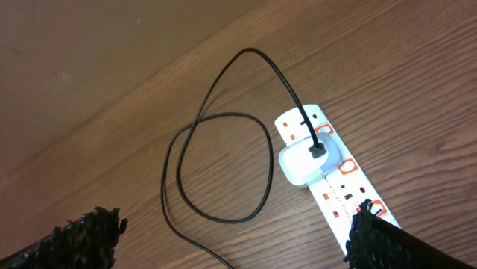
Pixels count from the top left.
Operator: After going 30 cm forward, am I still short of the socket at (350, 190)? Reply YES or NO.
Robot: NO
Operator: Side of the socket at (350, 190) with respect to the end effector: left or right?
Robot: Right.
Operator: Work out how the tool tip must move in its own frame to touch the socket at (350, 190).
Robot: 13.3 cm to the right, then 10.6 cm down, then 15.8 cm forward.
